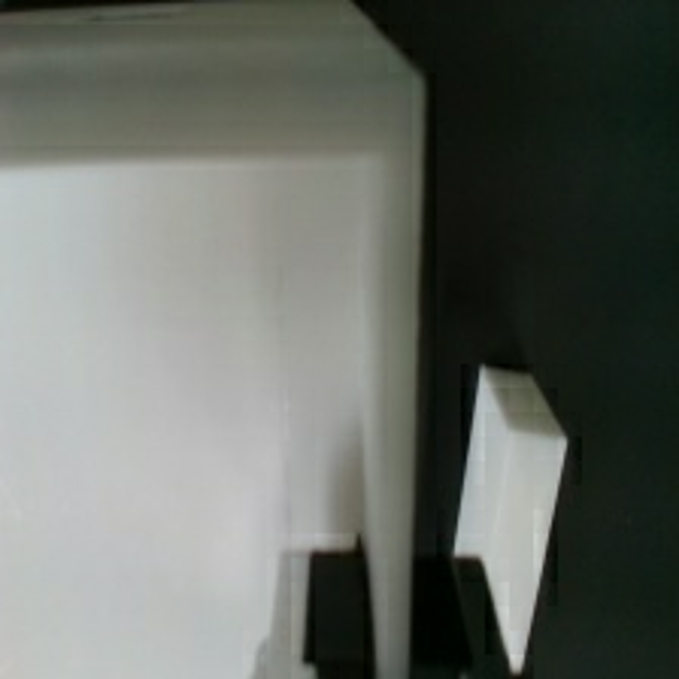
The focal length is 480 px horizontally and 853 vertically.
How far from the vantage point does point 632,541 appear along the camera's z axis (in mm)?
213

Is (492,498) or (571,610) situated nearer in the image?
(492,498)

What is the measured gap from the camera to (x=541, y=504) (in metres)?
0.170

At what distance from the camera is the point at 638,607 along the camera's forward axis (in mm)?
221

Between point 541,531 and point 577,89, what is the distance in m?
0.089

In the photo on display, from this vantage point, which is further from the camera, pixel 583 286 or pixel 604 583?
pixel 604 583

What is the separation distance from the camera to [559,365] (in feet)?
0.628

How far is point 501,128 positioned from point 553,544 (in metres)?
0.107

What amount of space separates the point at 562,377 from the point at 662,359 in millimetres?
41

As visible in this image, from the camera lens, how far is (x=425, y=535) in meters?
0.194

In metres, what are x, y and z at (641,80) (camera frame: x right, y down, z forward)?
(0.104, -0.050, 0.168)

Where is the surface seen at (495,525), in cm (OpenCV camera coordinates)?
(5.5, 3.9, 17.4)

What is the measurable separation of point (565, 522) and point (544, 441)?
58mm

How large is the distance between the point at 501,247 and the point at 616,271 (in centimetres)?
4.6

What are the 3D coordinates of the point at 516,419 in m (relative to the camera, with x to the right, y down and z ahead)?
(0.061, 0.017, 0.169)

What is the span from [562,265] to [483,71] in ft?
0.174

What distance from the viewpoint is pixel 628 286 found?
18.6 centimetres

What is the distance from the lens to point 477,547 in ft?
0.612

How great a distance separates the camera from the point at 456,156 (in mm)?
171

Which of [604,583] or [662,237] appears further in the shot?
[604,583]

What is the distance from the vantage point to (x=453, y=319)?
7.25 inches
